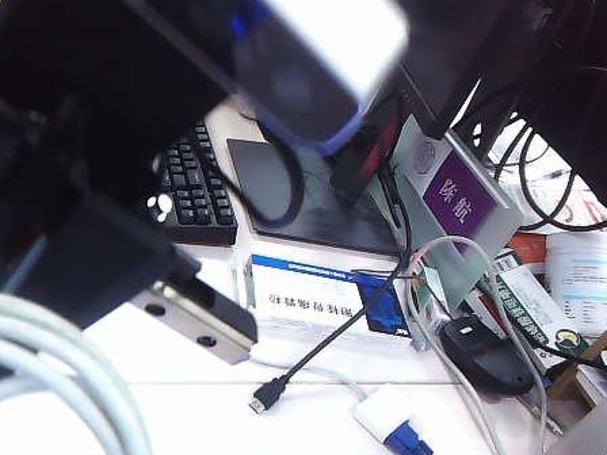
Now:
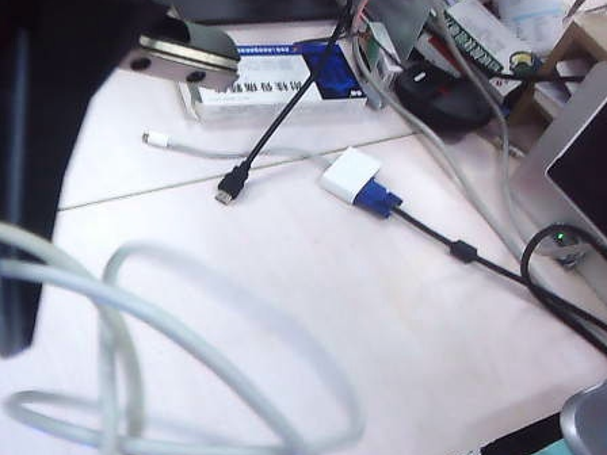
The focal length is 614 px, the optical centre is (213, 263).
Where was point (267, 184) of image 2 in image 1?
[301, 402]
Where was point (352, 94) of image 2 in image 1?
[399, 331]
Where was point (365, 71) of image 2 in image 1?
[413, 311]
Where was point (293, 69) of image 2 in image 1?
[346, 296]
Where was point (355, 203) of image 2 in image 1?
[386, 443]
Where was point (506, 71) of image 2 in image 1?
[551, 344]
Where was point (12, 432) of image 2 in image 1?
out of view
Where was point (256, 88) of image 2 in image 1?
[309, 306]
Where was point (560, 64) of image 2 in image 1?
[605, 352]
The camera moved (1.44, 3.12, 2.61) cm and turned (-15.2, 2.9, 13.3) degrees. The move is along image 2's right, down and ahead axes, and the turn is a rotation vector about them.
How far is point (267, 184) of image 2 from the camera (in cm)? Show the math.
Match in image 1: (301, 402)
Lens distortion: small
Corrected for the turn = (301, 402) rotated by (15.2, -2.9, -13.3) degrees = (278, 218)
Shift in y = 218 − 184 = 34 px
Pixels from centre = 218 − 263 = -45 px
Depth = (focal length × move down − pixels from centre × move ahead) ÷ shift = (614 × 3.12 − (-45) × 2.61) ÷ 34 = (1915.68 − (-117.45)) ÷ 34 = 2033.13 ÷ 34 = 59.8 cm
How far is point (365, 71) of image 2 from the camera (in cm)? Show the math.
Match in image 1: (413, 311)
Lens distortion: small
Corrected for the turn = (413, 311) rotated by (15.2, -2.9, -13.3) degrees = (370, 104)
Shift in y = 104 − 71 = 33 px
Pixels from centre = 104 − 263 = -159 px
Depth = (focal length × move down − pixels from centre × move ahead) ÷ shift = (614 × 3.12 − (-159) × 2.61) ÷ 33 = (1915.68 − (-414.99)) ÷ 33 = 2330.67 ÷ 33 = 70.6 cm
